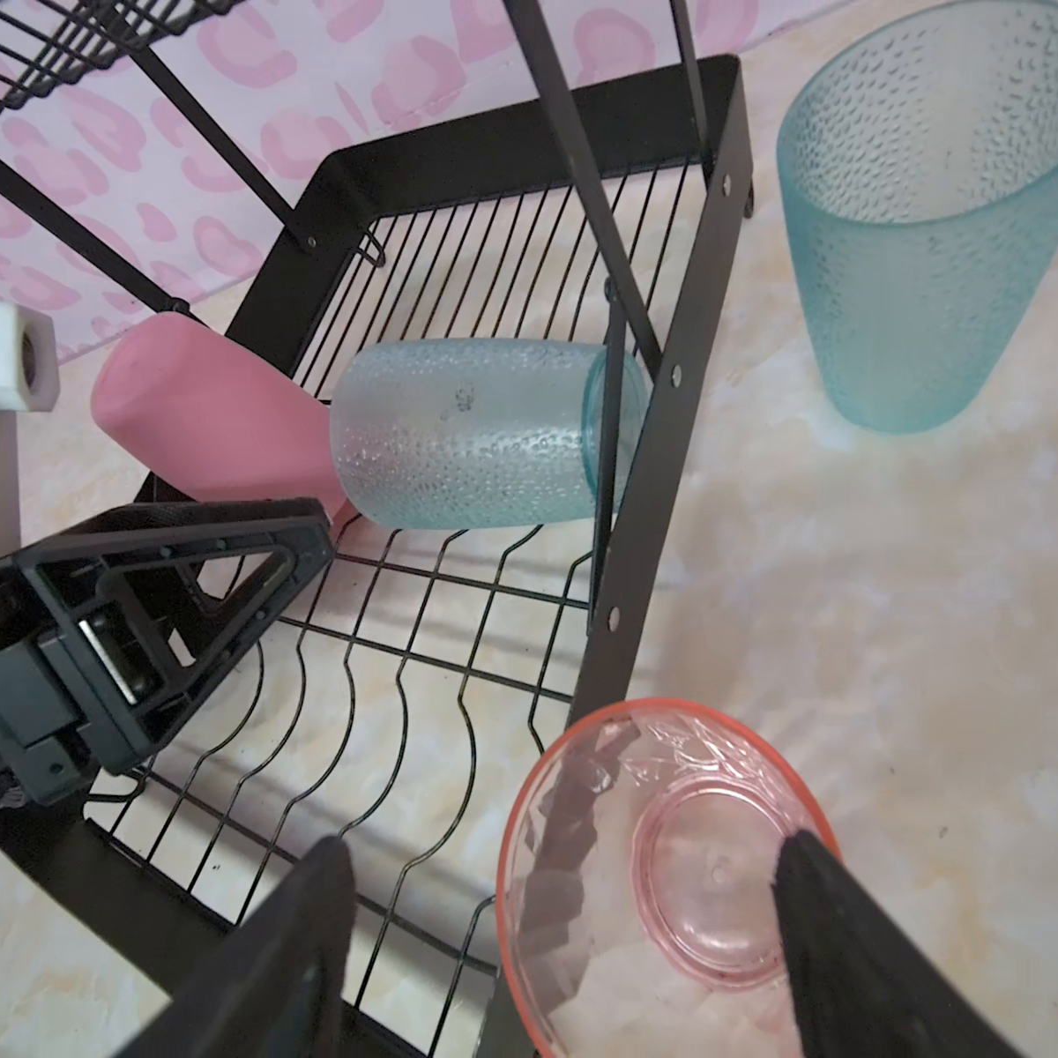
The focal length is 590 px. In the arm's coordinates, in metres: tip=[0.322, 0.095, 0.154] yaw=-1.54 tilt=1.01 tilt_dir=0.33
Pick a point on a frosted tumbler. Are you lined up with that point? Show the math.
Frosted tumbler: at (942, 134)
Where the gripper would land if lowered straight down: (721, 863)
Error right in the picture: about 0.115 m
Error up in the picture: about 0.201 m
Picture right, in the arm's axes = (cos(yaw), sin(yaw)) = (cos(-1.54), sin(-1.54)) = (0.031, -1.000)
Picture up, in the arm's axes = (-sin(yaw), cos(yaw)) = (1.000, 0.031)
Move = error right * picture right + error up * picture up = 0.115 * (0.031, -1.000) + 0.201 * (1.000, 0.031) = (0.205, -0.109) m
Goal = tip + move = (0.322, 0.095) + (0.205, -0.109) = (0.527, -0.014) m
Distance to move = sqrt(0.205^2 + (-0.109)^2) = 0.232 m
Lined up (within 0.02 m)? 0.232 >= 0.02, so no
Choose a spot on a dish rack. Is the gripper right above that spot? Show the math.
Dish rack: at (506, 641)
Where the gripper would land if lowered straight down: (721, 863)
Error right in the picture: about -0.085 m
Error up in the picture: about 0.086 m
Picture right, in the arm's axes = (cos(yaw), sin(yaw)) = (cos(-1.54), sin(-1.54)) = (0.031, -1.000)
Picture up, in the arm's axes = (-sin(yaw), cos(yaw)) = (1.000, 0.031)
Move = error right * picture right + error up * picture up = -0.085 * (0.031, -1.000) + 0.086 * (1.000, 0.031) = (0.083, 0.088) m
Goal = tip + move = (0.322, 0.095) + (0.083, 0.088) = (0.405, 0.183) m
Distance to move = sqrt(0.083^2 + 0.088^2) = 0.121 m
Lined up (within 0.02 m)? 0.121 >= 0.02, so no
